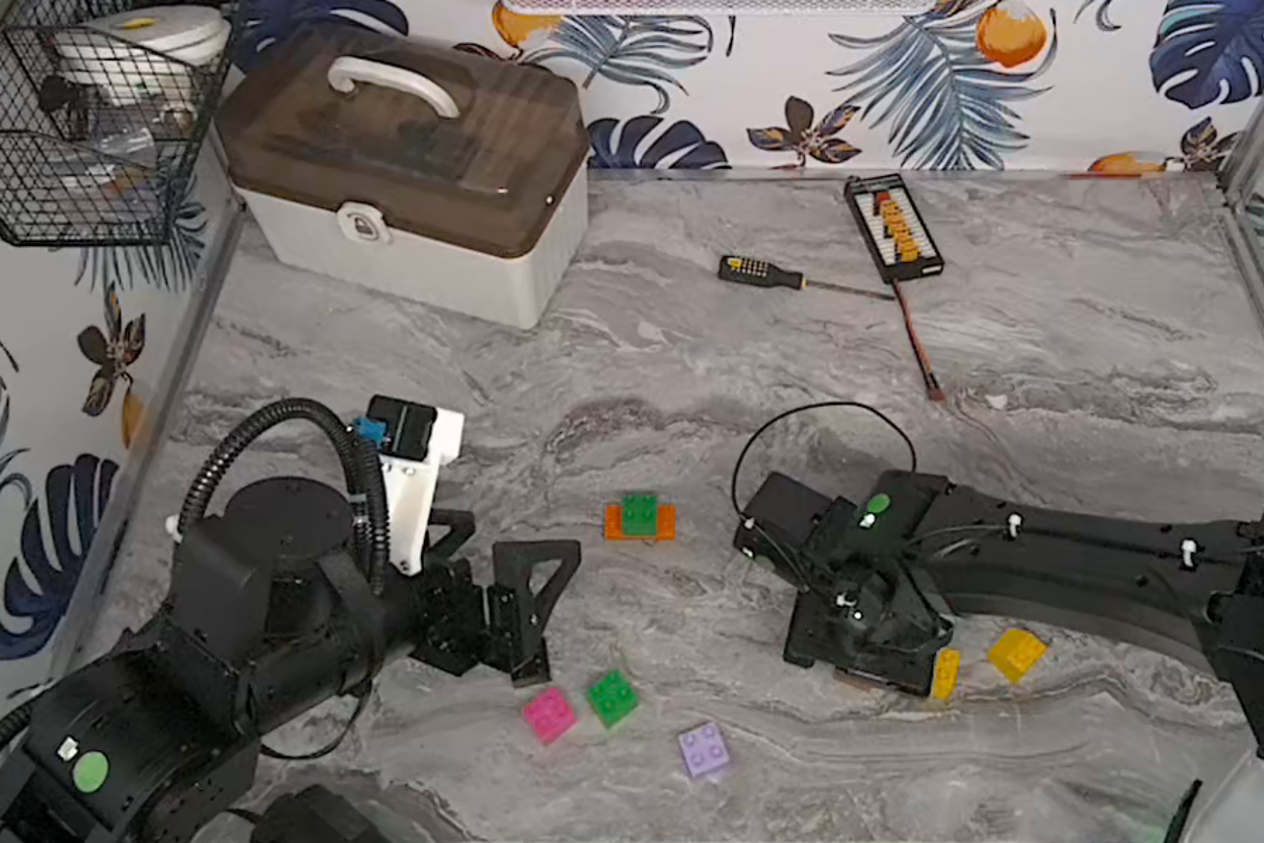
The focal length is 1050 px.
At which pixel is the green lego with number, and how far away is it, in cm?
(614, 697), 84.6 cm
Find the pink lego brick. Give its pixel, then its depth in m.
(549, 712), 0.835 m
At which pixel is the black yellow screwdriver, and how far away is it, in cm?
(731, 265), 111.9 cm
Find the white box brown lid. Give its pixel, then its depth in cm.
(442, 172), 94.2 cm
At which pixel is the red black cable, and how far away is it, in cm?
(932, 384), 105.0 cm
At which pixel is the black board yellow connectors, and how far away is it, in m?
(886, 211), 1.181 m
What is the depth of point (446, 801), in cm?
81.4
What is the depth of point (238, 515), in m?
0.47
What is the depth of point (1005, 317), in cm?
111.0
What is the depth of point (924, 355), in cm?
107.6
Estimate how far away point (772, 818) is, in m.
0.81
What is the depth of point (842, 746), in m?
0.84
